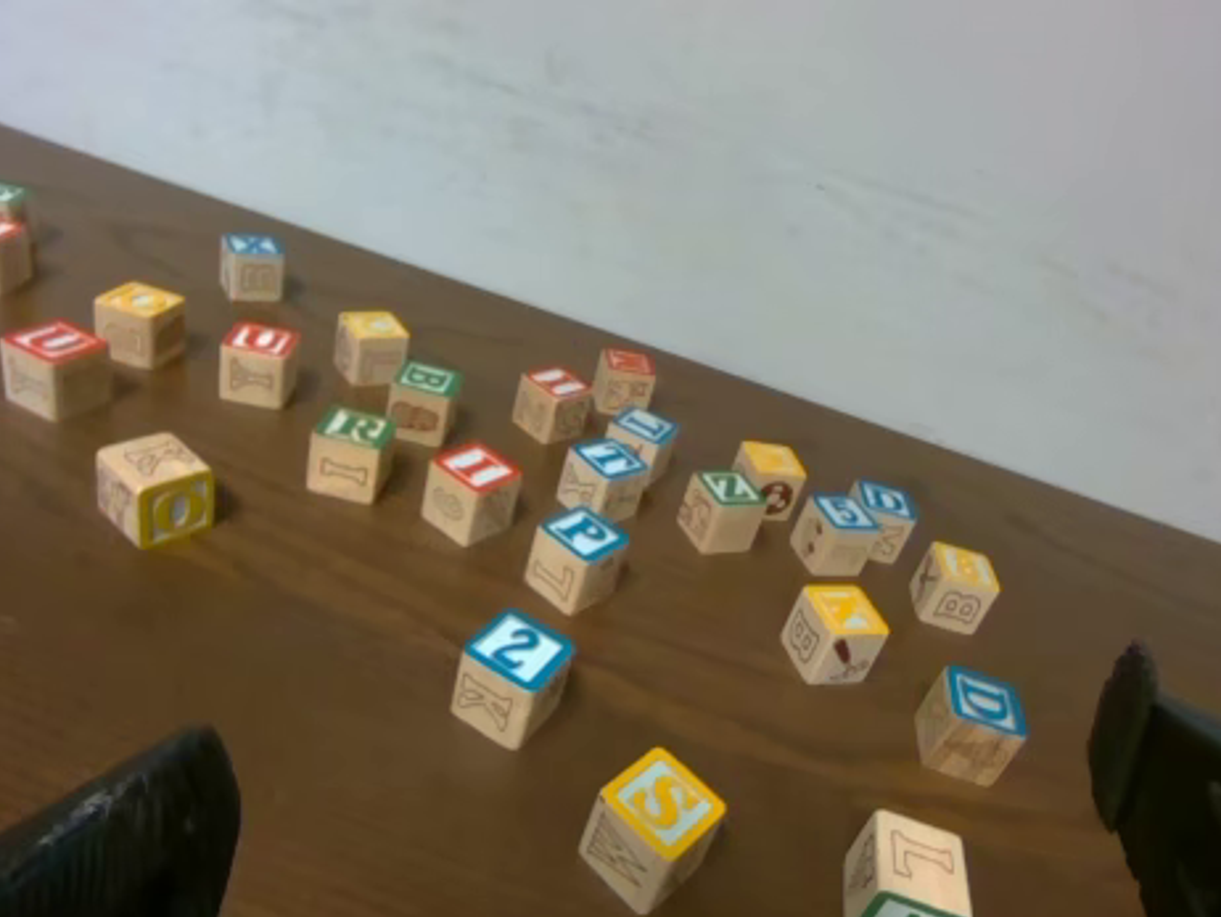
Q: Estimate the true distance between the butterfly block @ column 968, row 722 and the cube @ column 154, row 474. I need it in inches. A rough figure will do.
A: ~13 inches
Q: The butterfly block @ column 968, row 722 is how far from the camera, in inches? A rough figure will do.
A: ~13 inches
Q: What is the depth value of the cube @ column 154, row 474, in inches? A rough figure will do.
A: ~13 inches
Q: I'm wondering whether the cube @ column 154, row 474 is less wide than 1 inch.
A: nope
